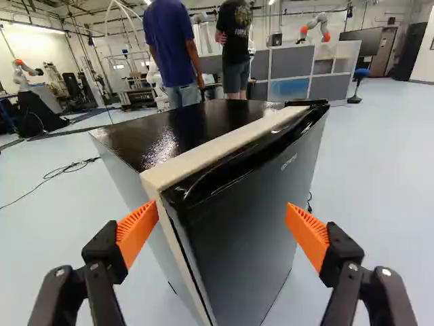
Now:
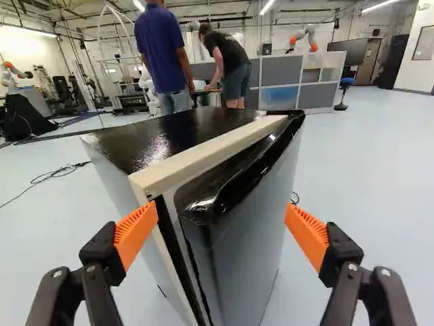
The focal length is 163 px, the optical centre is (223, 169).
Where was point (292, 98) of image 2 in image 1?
[303, 91]
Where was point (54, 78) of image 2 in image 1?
[64, 75]
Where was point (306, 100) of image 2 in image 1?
[318, 93]
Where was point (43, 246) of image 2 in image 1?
[56, 240]
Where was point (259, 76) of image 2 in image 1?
[268, 68]
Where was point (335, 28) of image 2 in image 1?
[348, 16]
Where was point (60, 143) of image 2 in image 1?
[71, 139]
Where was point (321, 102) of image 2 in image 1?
[334, 94]
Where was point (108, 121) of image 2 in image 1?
[117, 117]
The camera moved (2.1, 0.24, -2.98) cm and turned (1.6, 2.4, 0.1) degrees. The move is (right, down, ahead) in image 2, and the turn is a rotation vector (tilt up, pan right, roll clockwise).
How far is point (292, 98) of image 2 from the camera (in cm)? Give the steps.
In image 1: (303, 91)
Lens distortion: small
With the camera's turn undone = (303, 91) rotated by (-1.6, -2.4, -0.1) degrees = (294, 98)
Disparity in x = 294 - 292 = 2 px, too small to triangulate
Depth ~ 358.1 cm
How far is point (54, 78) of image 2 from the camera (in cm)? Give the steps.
In image 1: (64, 75)
Lens distortion: too large to triangulate
Depth ~ 523.7 cm
